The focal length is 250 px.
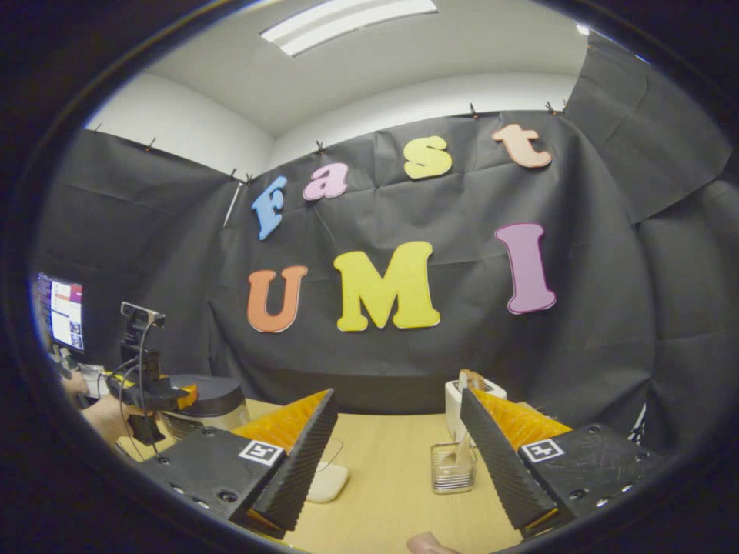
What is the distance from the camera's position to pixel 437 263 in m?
0.78

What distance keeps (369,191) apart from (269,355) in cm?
85.1

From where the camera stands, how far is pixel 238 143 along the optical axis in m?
1.73

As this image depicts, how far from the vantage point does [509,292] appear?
651mm

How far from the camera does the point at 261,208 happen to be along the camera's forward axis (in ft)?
4.07

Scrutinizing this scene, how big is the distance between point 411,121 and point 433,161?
0.44 m

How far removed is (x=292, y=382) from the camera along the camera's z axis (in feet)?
2.86

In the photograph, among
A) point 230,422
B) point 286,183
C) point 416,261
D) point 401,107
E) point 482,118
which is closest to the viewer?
point 230,422

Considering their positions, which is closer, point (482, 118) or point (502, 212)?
point (502, 212)

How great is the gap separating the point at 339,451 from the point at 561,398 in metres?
0.69

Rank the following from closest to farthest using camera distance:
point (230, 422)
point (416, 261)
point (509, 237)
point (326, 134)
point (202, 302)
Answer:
point (230, 422) < point (509, 237) < point (416, 261) < point (202, 302) < point (326, 134)

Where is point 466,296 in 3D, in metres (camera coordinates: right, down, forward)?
(0.285, 0.062, 0.708)

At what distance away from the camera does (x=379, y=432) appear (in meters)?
0.61

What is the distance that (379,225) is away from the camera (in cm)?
90.8

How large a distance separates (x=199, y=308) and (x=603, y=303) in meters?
1.69

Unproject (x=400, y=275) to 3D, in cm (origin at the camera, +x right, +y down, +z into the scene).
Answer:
(10.1, -0.9, 81.6)

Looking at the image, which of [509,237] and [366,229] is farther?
[366,229]

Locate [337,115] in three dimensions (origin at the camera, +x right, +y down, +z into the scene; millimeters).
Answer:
(-341, -1732, 1921)

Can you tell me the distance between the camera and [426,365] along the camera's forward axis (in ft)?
2.34

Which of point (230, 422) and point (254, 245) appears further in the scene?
point (254, 245)

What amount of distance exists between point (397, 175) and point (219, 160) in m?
1.60

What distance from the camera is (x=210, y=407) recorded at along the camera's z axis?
15.34 inches

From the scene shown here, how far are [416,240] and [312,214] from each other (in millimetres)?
504
